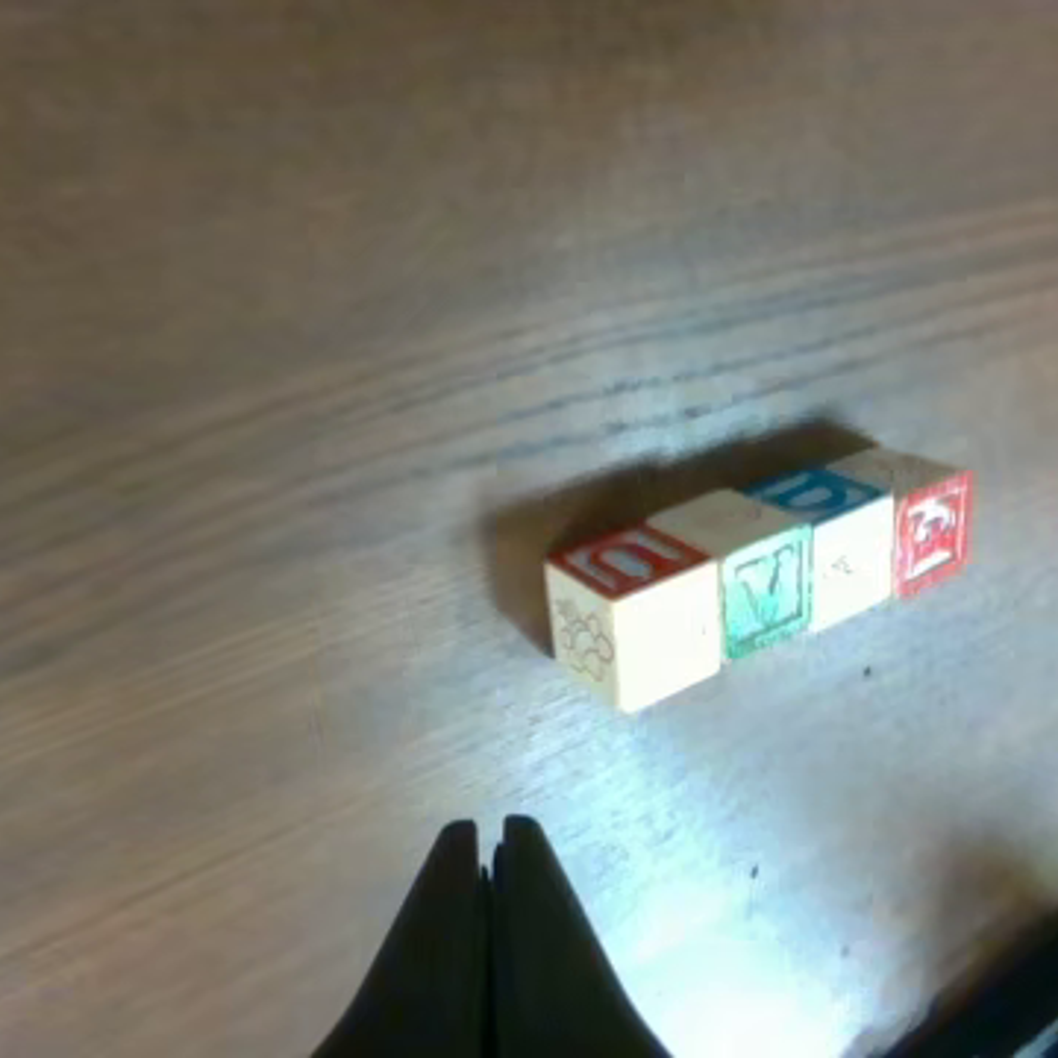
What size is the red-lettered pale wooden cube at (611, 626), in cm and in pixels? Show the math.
True span ≈ 4.3 cm
Edges: (553, 646), (717, 591)
Span in the image = √((717 - 553)² + (646 - 591)²) = 173 px
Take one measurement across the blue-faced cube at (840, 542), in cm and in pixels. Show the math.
True span ≈ 3.9 cm
Edges: (808, 472), (869, 605)
Span in the image = √((869 - 808)² + (605 - 472)²) = 146 px
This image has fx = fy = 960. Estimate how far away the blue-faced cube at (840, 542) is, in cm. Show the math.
Depth = focal length · true span / span in the image = 960 · 3.9 / 146 = 25.6 cm
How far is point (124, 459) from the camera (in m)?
0.179
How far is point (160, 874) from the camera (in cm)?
20.8
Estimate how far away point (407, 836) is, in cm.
23.9
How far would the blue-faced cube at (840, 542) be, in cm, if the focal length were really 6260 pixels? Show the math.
Depth = focal length · true span / span in the image = 6260 · 3.9 / 146 = 167.2 cm
